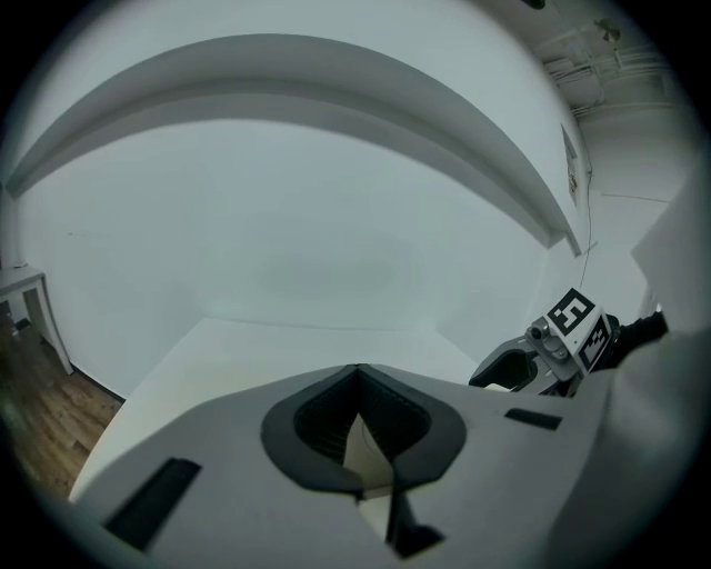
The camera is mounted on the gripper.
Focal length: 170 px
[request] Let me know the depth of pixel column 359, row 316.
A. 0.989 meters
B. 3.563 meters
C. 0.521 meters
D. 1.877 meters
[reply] C. 0.521 meters
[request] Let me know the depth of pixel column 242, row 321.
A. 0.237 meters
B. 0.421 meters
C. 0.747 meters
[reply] B. 0.421 meters
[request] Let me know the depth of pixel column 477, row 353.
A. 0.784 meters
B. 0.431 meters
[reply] A. 0.784 meters
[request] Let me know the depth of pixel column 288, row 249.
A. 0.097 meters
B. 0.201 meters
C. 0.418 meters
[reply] C. 0.418 meters
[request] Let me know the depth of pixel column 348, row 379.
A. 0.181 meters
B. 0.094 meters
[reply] B. 0.094 meters
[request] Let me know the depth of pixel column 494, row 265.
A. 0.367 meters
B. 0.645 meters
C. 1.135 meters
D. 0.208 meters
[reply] B. 0.645 meters
